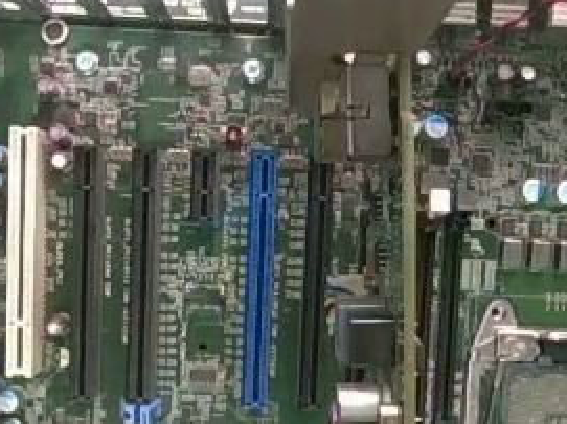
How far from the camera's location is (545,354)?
0.970 feet

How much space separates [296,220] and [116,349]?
0.080 m

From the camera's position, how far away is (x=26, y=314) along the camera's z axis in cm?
28.5

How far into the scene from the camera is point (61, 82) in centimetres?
29.8

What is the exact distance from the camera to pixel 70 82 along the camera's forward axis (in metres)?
0.298

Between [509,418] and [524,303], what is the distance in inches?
1.68

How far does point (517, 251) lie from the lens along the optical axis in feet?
0.964

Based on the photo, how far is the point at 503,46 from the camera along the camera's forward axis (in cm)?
29.7

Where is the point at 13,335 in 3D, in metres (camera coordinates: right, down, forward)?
(-0.093, 0.043, 0.282)

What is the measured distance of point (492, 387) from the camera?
0.968ft

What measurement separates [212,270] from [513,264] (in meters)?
0.108

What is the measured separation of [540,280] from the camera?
0.977 feet

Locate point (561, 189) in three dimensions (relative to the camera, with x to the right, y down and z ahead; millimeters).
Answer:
(99, -8, 292)

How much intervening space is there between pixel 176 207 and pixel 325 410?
0.091 meters

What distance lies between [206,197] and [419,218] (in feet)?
0.248

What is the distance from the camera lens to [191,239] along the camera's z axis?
0.974 ft

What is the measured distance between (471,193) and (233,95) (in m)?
0.091

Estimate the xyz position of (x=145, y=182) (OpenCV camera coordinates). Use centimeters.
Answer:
(-4.9, -1.0, 29.6)
